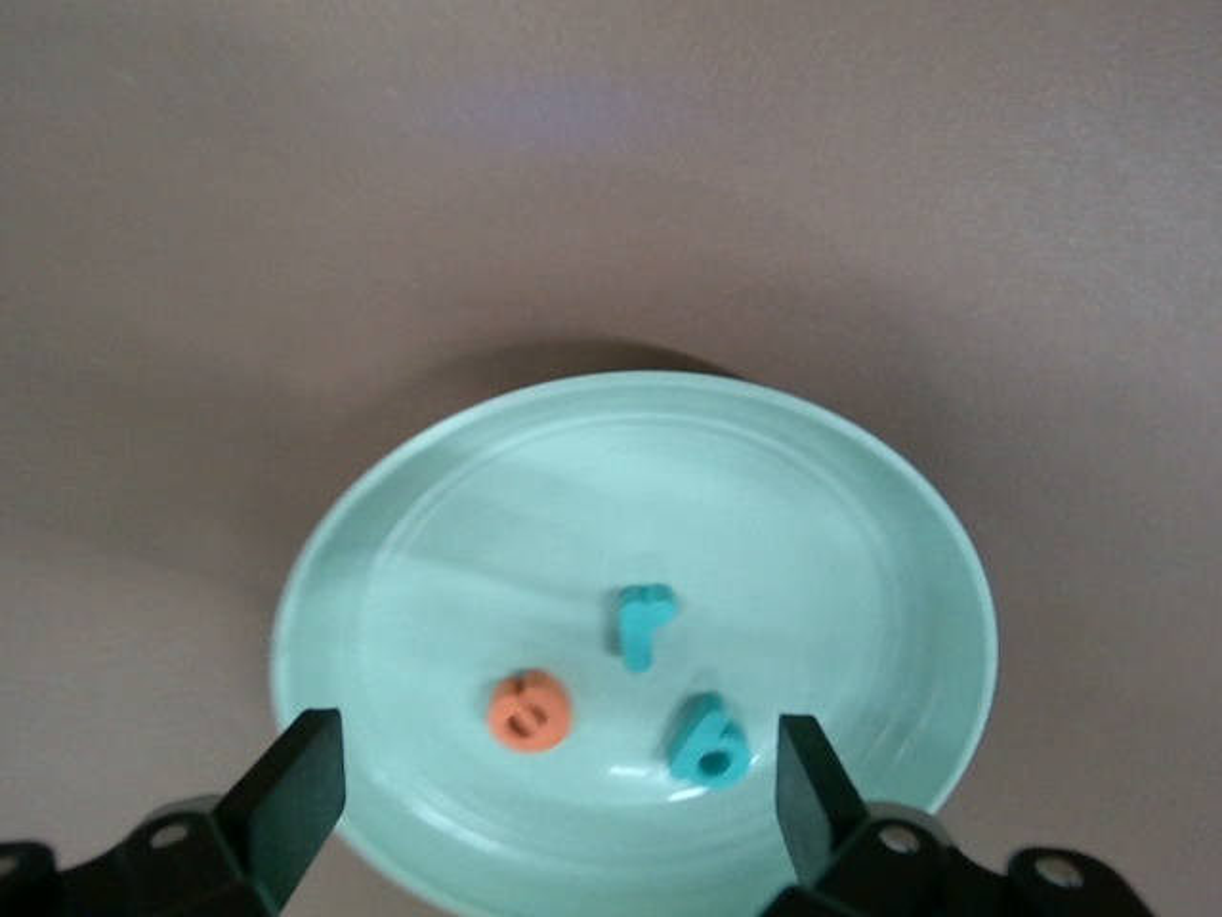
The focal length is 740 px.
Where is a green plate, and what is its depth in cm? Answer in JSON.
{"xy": [841, 497], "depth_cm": 20.0}
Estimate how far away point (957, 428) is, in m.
0.202
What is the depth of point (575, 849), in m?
0.252
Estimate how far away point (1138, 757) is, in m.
0.250
